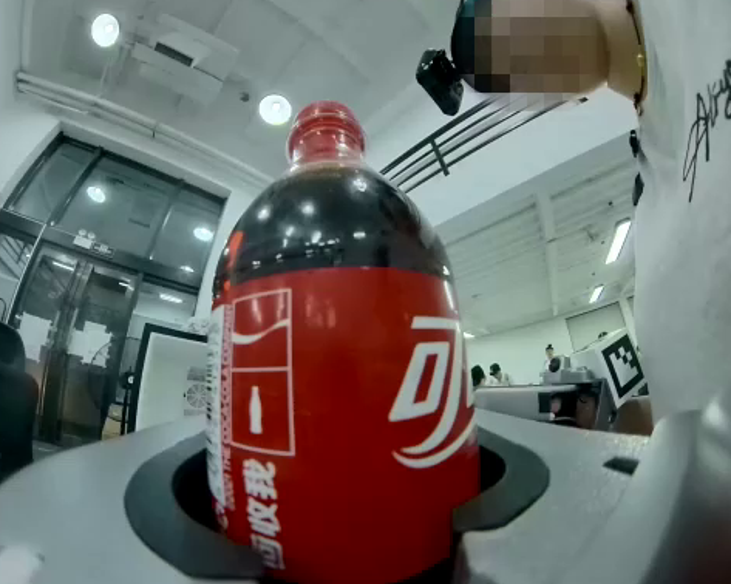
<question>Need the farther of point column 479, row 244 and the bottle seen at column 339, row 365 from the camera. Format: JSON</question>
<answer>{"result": "point column 479, row 244"}</answer>
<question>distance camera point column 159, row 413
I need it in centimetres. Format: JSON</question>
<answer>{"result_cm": 55.2}</answer>
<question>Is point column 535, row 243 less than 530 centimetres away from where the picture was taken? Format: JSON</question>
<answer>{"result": true}</answer>
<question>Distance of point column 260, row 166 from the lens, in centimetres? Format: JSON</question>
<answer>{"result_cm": 362.2}</answer>
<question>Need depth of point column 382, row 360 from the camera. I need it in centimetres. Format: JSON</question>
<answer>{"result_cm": 5.3}</answer>
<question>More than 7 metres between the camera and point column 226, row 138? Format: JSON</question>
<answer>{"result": false}</answer>
